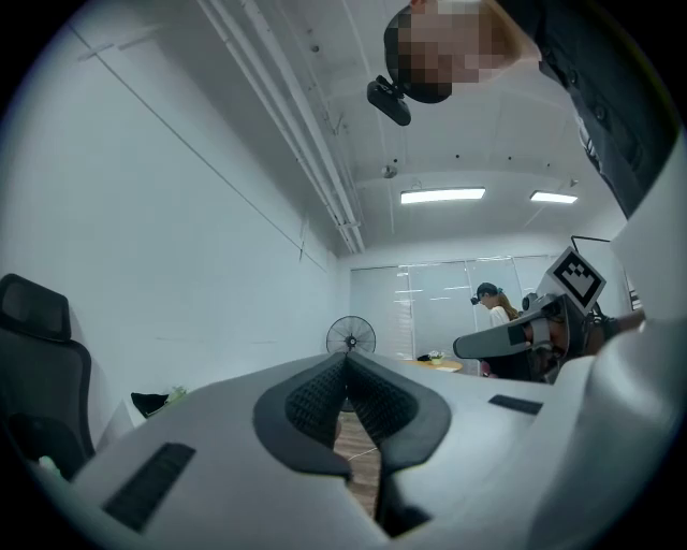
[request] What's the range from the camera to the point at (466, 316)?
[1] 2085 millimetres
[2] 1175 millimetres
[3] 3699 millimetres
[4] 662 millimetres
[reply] 1
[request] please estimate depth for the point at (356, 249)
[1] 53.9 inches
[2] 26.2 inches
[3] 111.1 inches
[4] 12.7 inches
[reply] 3
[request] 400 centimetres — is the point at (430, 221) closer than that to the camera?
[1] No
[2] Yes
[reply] 2
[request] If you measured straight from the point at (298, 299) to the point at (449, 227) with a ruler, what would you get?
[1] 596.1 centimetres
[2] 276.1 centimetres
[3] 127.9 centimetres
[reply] 2
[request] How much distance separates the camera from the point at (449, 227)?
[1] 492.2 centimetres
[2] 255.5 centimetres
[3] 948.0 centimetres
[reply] 2
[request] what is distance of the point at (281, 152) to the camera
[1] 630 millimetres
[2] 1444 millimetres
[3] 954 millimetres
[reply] 2
